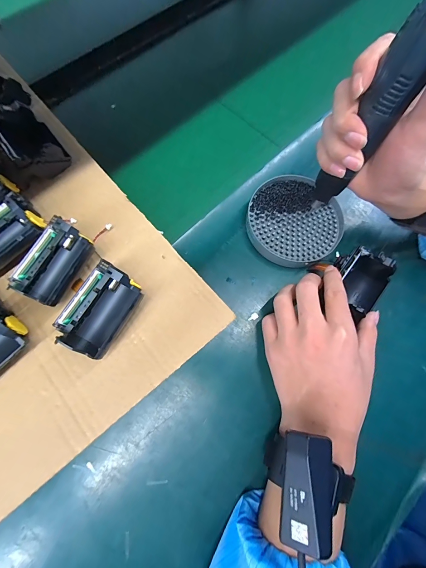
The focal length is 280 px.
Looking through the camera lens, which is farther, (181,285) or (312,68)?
(312,68)

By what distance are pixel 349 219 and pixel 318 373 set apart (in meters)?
0.22

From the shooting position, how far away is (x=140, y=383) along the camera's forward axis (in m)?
0.23

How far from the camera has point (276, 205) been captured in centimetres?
34.1

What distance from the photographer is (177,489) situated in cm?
26.2

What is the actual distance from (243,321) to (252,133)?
277mm

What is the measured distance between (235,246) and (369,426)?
23.8 centimetres

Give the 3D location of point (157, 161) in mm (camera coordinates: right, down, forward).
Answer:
(-77, -169, 385)

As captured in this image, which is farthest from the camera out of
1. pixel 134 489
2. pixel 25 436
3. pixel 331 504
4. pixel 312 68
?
pixel 312 68

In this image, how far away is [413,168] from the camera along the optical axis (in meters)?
0.23

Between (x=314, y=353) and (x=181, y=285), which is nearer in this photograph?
(x=314, y=353)

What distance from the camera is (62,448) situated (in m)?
0.22

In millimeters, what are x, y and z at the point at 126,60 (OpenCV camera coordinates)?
(-136, -351, 436)

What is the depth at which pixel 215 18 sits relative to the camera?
1.645ft

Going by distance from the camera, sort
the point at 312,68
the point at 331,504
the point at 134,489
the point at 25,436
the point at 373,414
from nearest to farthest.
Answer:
the point at 331,504 < the point at 25,436 < the point at 134,489 < the point at 373,414 < the point at 312,68

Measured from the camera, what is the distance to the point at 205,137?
397mm

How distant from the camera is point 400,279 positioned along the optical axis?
1.110 ft

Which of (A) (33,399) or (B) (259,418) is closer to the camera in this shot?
(A) (33,399)

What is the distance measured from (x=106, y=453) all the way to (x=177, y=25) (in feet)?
2.05

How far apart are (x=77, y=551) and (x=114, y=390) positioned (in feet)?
0.48

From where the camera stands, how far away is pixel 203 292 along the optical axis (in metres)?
0.27

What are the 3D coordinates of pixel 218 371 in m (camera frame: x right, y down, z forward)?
(0.006, 0.092, 0.295)

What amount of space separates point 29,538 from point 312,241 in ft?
1.30
